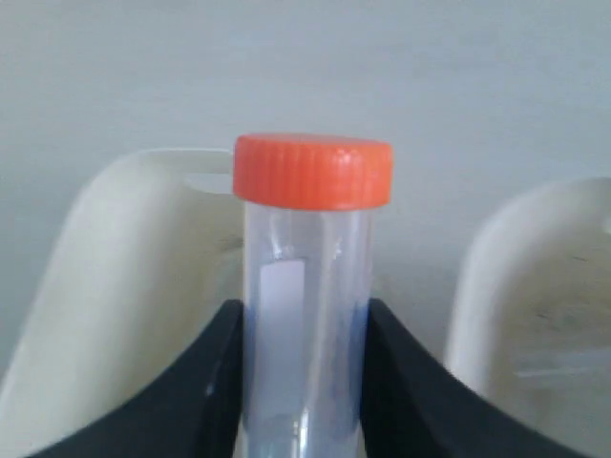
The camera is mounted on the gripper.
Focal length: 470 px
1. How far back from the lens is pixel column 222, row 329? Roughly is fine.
Somewhere near 0.10 meters.
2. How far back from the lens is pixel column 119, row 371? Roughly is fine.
Somewhere near 0.33 meters.
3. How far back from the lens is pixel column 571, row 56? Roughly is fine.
Somewhere near 0.37 meters.
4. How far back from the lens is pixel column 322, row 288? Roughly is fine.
Somewhere near 0.09 meters.
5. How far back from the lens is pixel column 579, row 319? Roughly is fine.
Somewhere near 0.29 meters.
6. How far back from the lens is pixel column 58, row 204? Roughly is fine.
Somewhere near 0.52 meters.
